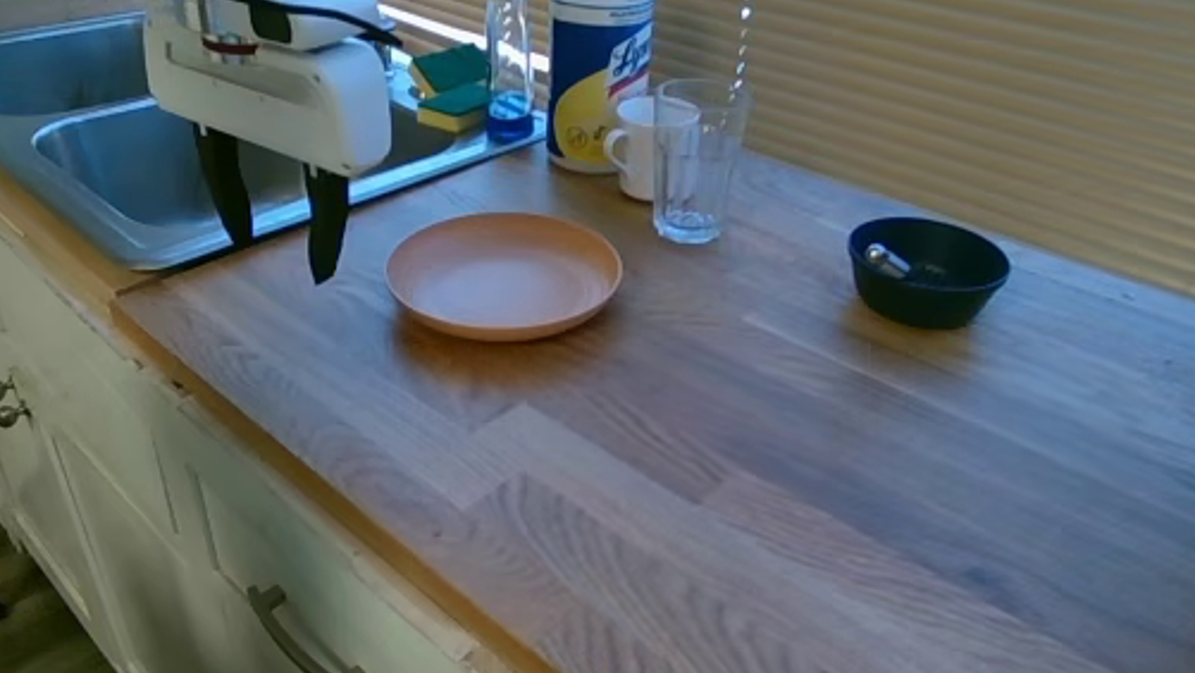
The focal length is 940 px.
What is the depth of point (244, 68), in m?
0.59
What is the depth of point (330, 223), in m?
0.63
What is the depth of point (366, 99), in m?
0.56
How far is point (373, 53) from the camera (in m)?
0.56
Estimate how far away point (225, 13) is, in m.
0.54
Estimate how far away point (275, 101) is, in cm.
58.2
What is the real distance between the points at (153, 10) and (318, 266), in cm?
19.7
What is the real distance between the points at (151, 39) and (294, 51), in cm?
15.1
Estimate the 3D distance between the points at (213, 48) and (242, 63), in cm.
2.1
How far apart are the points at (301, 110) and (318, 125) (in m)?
0.01
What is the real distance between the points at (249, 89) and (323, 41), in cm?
8.8
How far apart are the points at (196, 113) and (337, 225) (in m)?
0.12
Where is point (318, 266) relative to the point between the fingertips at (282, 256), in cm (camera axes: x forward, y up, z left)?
-3.8, -0.9, -3.4
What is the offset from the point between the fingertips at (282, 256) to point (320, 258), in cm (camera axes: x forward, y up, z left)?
-4.1, -0.4, -3.7
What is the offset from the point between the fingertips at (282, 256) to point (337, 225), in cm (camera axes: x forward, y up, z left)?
-4.3, 1.9, -4.8
